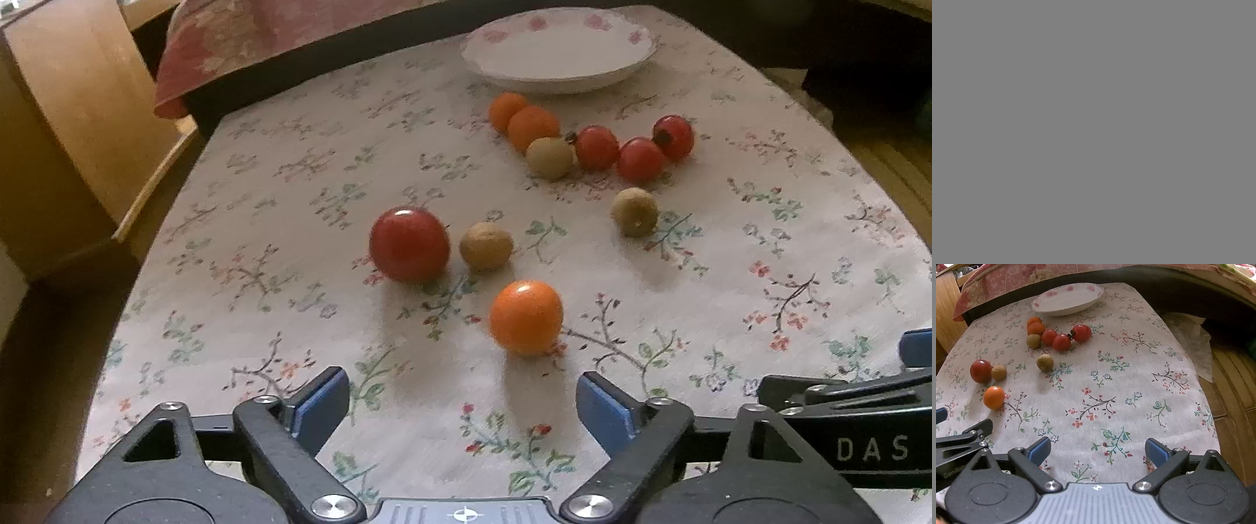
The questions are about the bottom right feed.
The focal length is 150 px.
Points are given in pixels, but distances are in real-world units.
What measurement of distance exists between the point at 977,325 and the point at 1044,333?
37.0 cm

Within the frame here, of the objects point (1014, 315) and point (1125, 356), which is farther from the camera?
point (1014, 315)

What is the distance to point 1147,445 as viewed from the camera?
0.12 m

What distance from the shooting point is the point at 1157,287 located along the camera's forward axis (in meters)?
0.43

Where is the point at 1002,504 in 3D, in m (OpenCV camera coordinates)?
(-0.033, 0.037, 0.037)

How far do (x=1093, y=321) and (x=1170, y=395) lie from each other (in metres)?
0.21

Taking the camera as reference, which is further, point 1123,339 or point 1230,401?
point 1230,401

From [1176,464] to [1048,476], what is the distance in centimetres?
6.3

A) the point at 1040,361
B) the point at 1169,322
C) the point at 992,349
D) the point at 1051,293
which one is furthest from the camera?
the point at 1169,322

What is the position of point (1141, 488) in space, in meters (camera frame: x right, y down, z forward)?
(0.018, 0.038, 0.052)

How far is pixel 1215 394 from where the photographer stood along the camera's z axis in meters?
0.49

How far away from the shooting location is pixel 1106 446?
0.525ft

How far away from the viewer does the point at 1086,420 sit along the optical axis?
178 millimetres

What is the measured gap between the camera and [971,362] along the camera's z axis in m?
0.27

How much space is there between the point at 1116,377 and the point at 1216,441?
0.520 feet

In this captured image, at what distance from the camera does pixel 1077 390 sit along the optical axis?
202 mm

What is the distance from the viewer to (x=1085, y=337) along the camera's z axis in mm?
242

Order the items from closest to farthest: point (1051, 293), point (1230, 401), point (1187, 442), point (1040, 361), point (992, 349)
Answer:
point (1187, 442) < point (1040, 361) < point (992, 349) < point (1051, 293) < point (1230, 401)

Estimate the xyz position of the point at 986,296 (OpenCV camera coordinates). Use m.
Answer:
(-0.390, -0.355, 0.372)

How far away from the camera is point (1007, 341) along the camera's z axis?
0.963ft

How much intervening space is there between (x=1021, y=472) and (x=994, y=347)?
0.33 m

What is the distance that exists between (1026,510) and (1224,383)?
0.76 meters

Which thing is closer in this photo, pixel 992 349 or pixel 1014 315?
pixel 992 349
